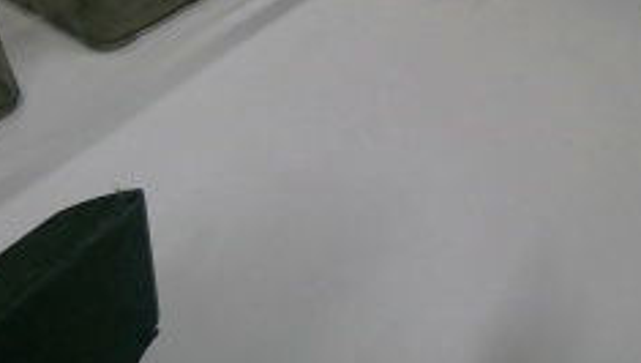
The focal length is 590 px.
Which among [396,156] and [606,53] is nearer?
[396,156]

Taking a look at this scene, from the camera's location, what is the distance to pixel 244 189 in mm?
186

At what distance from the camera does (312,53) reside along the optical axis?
233 millimetres

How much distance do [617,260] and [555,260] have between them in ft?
0.067

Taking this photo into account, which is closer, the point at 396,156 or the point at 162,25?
the point at 396,156

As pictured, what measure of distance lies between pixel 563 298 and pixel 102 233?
0.132m

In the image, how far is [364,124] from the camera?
20.8 centimetres

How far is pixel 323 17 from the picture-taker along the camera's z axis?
25.0 centimetres

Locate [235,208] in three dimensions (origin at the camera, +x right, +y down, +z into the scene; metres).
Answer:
(-0.025, 0.008, 0.181)

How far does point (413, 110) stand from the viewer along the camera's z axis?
0.701 feet

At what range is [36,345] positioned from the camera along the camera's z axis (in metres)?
0.067

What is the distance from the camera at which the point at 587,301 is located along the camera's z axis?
0.163m

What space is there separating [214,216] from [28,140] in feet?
0.219

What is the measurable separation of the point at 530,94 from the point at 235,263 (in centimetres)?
13.1

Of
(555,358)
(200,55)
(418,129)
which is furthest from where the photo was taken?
(200,55)

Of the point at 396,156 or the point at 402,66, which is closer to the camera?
the point at 396,156

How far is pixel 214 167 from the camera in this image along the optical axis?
0.192 meters

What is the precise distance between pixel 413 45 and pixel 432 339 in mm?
130

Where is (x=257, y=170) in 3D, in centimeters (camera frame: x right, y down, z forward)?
(-1.9, -0.4, 19.2)

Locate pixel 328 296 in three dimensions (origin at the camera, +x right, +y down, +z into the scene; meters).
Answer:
(0.003, 0.031, 0.163)

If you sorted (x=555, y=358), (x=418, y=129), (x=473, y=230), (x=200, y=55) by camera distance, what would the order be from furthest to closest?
(x=200, y=55), (x=418, y=129), (x=473, y=230), (x=555, y=358)

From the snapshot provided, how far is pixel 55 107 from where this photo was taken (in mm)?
207
